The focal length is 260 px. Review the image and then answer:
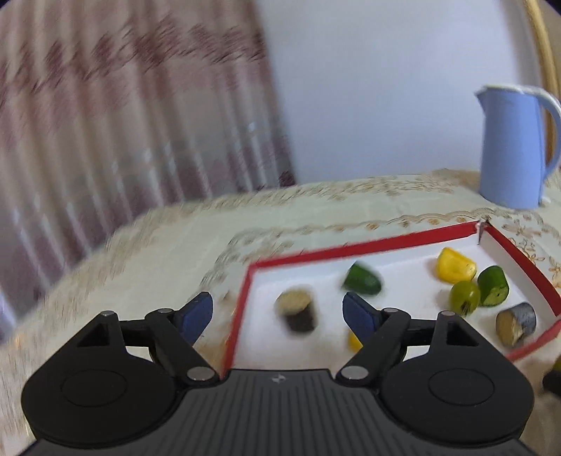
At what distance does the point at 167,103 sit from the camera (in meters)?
0.846

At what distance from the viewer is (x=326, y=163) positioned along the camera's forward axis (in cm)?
128.7

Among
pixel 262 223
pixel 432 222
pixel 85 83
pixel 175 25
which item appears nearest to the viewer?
pixel 432 222

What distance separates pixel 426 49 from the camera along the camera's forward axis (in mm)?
808

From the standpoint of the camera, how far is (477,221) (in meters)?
0.277

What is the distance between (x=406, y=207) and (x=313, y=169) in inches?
37.38

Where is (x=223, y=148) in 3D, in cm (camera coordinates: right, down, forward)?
(-23.2, -35.6, 104.3)

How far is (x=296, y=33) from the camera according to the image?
1.001 metres

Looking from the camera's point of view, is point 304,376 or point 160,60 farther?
point 160,60

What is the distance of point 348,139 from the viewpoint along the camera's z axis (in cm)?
117.8

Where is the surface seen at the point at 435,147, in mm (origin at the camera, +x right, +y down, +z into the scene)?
(726, -399, 1014)

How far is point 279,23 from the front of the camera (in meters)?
0.997

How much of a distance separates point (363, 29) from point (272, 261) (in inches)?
46.34

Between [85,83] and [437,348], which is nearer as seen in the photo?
[437,348]

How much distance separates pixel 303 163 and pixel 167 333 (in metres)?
1.342

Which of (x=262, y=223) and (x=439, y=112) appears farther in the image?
(x=439, y=112)

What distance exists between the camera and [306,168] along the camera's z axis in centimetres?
135.2

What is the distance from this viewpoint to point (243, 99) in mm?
1119

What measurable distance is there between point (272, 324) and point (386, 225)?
244mm

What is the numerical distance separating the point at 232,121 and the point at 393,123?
74.4 centimetres

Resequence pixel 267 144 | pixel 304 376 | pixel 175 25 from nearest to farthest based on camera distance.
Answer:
pixel 304 376, pixel 175 25, pixel 267 144

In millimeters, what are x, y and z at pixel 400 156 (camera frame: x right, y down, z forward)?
(573, -361, 1109)

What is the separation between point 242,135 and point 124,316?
40.89 inches
